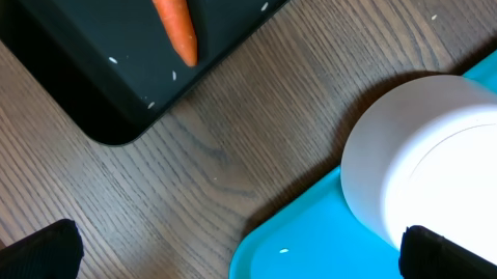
> From the fingertips, how far forward (along the gripper axis) is the teal tray at (313, 258)?
10.5 centimetres.
> From the fingertips, how far forward (along the gripper axis) is the black tray at (68, 20)?
17.2 centimetres.
> Which way to the black tray at (68, 20) from the tool tip, left or right?
Left.
> how far left-right is the teal tray at (313, 258) relative to the hand
5.3 centimetres right.
